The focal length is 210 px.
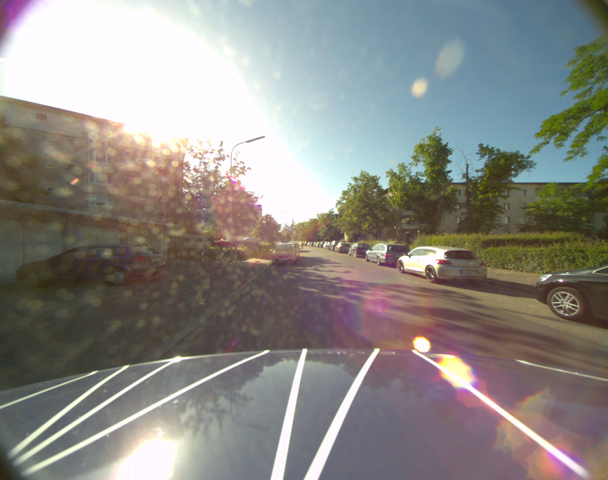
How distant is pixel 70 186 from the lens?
2489cm

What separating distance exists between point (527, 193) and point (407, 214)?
24749mm

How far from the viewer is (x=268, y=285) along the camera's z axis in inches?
327

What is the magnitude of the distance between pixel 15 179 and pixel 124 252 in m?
23.3

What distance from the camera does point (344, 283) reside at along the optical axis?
8445 millimetres

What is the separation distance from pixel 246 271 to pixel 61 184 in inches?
1119

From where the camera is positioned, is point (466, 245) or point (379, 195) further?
point (379, 195)

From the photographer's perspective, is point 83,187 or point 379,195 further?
point 379,195

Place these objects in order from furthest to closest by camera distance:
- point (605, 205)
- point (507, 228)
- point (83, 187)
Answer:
point (507, 228), point (83, 187), point (605, 205)

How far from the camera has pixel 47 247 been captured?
27.9 feet

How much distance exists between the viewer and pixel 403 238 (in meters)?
42.9

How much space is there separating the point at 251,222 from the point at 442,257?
26.8 m

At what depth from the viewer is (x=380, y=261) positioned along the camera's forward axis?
13765 mm

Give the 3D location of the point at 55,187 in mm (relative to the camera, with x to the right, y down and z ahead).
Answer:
(-28168, -6146, 24039)

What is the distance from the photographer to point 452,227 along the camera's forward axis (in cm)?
4289

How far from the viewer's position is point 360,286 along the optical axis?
7.86 metres

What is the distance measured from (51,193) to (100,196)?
20.2ft

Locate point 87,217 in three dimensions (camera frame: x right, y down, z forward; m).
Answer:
(-9.36, -1.05, 9.17)

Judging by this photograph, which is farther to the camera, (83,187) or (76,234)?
(83,187)

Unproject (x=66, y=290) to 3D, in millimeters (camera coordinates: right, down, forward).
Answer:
(-8177, 1634, 7325)

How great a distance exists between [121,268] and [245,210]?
23577 mm

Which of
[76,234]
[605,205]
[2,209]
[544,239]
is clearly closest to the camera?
[2,209]

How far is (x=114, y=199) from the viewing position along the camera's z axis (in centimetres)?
2655
